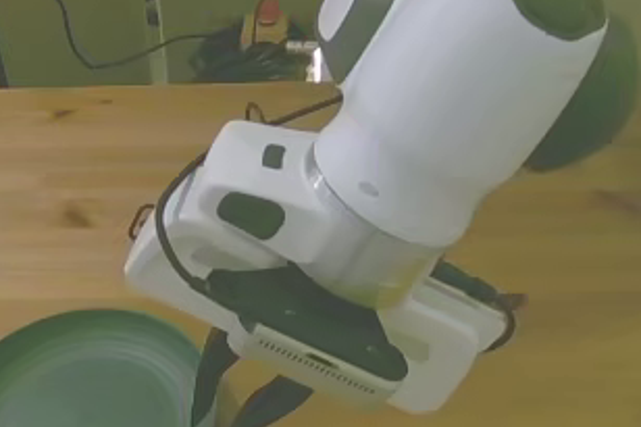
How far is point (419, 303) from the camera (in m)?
0.426
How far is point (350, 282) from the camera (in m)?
0.390
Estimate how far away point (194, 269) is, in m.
0.434
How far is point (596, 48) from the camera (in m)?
0.339
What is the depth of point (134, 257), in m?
0.434
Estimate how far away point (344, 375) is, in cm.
45.8
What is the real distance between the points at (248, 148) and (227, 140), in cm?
1.2
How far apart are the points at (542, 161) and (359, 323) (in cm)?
13.6
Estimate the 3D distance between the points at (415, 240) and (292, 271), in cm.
7.2
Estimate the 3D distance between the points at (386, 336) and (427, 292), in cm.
3.4
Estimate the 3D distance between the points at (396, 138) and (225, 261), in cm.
12.7
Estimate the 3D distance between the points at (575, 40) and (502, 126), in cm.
4.4
